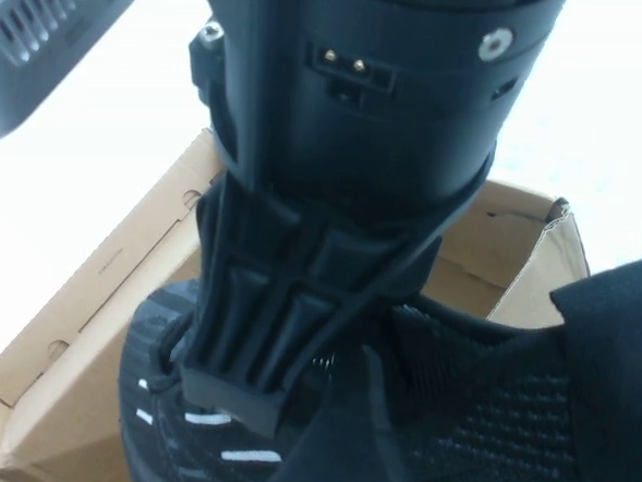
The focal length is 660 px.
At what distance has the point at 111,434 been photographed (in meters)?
0.454

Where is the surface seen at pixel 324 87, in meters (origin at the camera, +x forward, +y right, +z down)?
(0.116, 0.001, -0.027)

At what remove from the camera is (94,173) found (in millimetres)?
615

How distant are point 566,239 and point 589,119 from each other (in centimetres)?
23.2

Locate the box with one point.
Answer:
(83, 346)

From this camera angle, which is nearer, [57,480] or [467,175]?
[467,175]

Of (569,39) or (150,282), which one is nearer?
(150,282)

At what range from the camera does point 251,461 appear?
180 mm

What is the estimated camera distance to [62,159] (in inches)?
23.30

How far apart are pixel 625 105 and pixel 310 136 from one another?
482 millimetres

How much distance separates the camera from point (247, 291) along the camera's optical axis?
13.0cm

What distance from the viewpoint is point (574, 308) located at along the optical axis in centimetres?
12.8

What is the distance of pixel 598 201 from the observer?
0.488 meters

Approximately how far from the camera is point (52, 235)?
0.608m

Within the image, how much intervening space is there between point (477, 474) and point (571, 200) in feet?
1.320

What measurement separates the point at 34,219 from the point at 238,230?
515 millimetres

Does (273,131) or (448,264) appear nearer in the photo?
(273,131)

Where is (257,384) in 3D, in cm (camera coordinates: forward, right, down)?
(12.3, -1.2, 2.7)

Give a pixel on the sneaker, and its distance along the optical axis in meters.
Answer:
(476, 421), 0.139 meters
